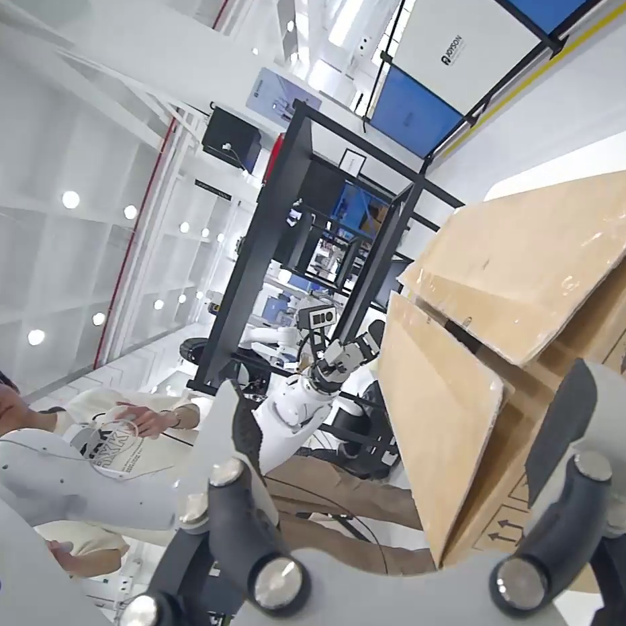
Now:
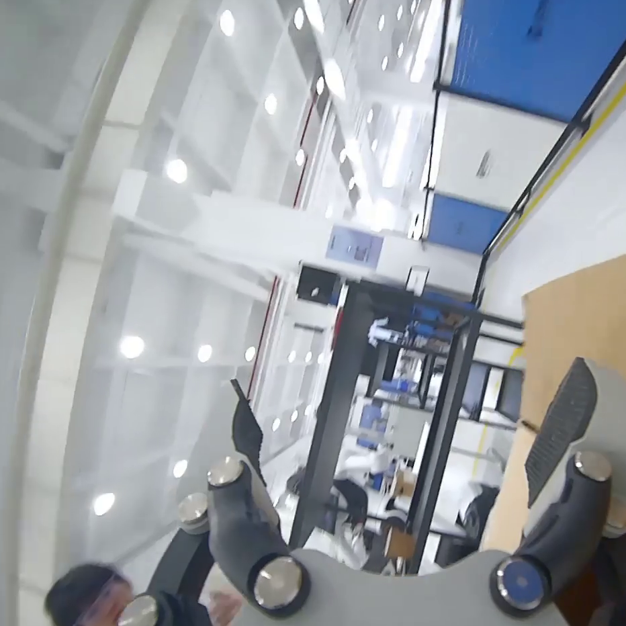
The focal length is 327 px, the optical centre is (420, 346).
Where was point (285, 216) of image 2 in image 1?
[202, 37]
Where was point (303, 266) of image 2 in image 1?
[217, 108]
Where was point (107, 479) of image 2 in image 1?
out of view
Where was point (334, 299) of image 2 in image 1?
[249, 164]
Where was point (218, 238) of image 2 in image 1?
[110, 47]
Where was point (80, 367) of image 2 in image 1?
out of view
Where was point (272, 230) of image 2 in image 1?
[182, 53]
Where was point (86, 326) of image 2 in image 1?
out of view
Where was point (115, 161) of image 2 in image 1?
out of view
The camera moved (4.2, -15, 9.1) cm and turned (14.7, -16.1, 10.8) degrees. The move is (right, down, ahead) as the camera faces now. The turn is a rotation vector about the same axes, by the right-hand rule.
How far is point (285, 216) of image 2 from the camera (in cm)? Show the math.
Same point in image 1: (202, 37)
Lens distortion: too large to triangulate
Depth ≈ 342.1 cm
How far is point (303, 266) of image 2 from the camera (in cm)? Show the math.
Same point in image 1: (217, 108)
Lens distortion: too large to triangulate
Depth ≈ 340.8 cm
